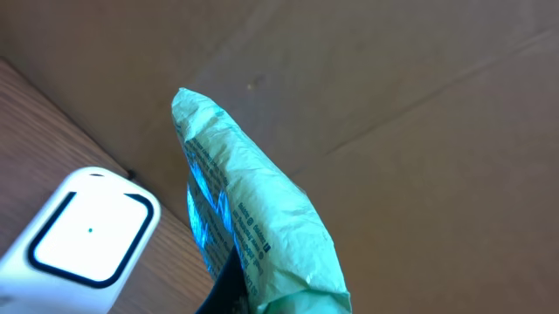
<question>From the camera's point of view, how much farther is the spot at (29,119) than the spot at (302,55)? Give it in centimeters.</question>
<answer>8</answer>
<question>Range to the spot at (399,192)? Give it in centimeters.</question>
<answer>28</answer>
<question>How far is the spot at (13,157) from me, looking through this camera? Give it in centimeters.</question>
<answer>29</answer>
<question>quick check: the spot at (515,19) or the spot at (338,196) closer to cam?</question>
<answer>spot at (515,19)</answer>
<question>From the viewpoint of this shot, is the spot at (307,15) under 10cm away? True or false?</question>
<answer>false</answer>
<question>The spot at (302,55) and the spot at (29,119): distance? Give it in centimeters.</question>
<answer>32</answer>
